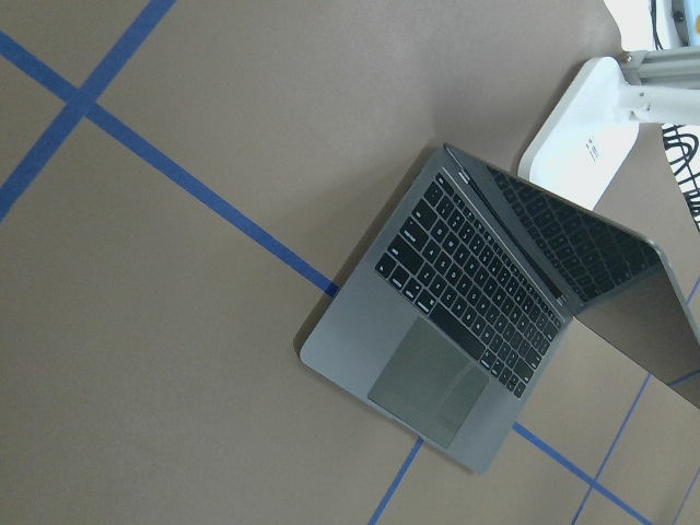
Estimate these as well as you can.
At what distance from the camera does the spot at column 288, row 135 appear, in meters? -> 0.349 m
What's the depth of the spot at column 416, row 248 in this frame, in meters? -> 0.434 m
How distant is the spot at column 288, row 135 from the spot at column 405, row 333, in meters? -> 0.200 m
